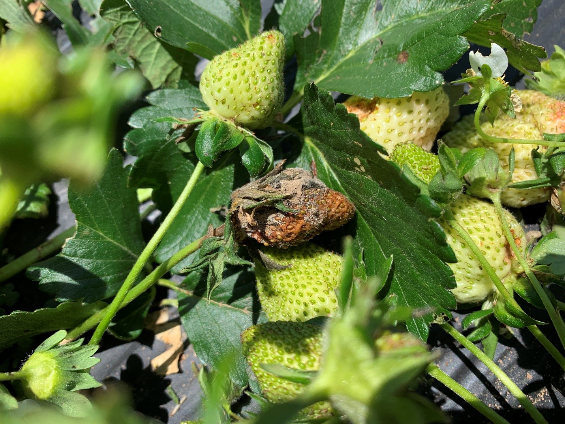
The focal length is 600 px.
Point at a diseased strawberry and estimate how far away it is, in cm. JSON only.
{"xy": [287, 208], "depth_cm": 16.1}
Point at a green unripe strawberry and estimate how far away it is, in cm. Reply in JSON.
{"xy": [487, 245], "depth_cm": 17.1}
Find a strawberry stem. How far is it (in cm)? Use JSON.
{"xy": [146, 255], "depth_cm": 16.8}
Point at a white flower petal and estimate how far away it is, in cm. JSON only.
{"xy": [490, 60], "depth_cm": 17.0}
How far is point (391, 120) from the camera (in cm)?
18.3
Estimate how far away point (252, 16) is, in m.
0.201
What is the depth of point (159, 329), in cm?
20.6
